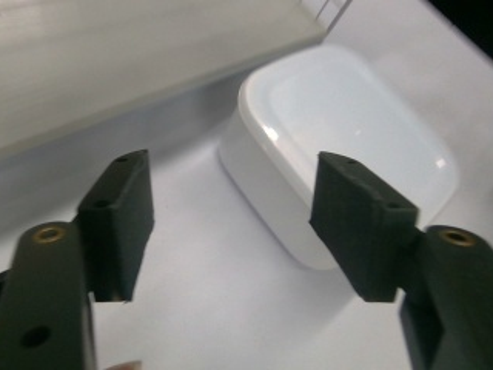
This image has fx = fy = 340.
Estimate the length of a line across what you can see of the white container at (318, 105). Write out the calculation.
True span: about 12.0 cm
Opposite edges: (265, 221), (394, 94)
Span in pixels = sqrt((394 - 265)^2 + (221 - 94)^2) = 181 px
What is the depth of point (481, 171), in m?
0.32
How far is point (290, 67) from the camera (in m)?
0.20
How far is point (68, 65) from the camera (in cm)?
21.6
